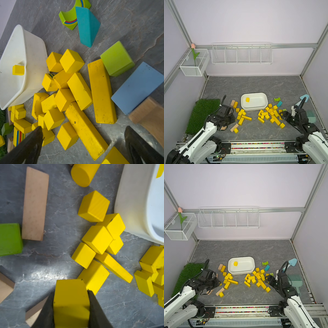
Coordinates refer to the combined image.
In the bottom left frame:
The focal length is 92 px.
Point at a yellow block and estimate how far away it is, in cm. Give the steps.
Pixel: (71, 304)
Endpoints: (53, 303), (89, 303)
Size in pixels = 89 - 53 = 36 px
Actual size ~ 2.8 cm
Depth = focal length * actual size / size in pixels = 92 * 2.8 / 36 = 7.2 cm
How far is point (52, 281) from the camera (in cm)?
15.0
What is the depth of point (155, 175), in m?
0.106
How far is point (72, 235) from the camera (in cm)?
15.1
